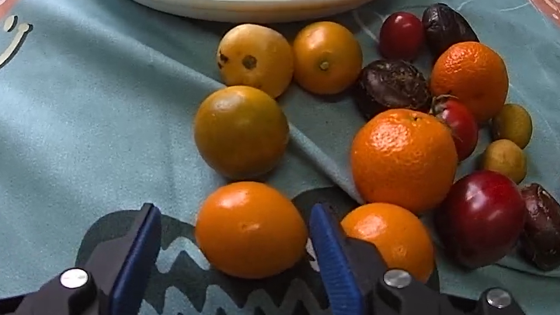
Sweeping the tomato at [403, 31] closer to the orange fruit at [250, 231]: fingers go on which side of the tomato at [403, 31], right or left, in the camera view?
right
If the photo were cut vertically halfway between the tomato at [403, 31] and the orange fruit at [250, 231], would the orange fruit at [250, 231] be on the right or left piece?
left
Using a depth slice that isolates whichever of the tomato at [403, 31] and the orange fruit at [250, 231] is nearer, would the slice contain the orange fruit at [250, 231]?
yes
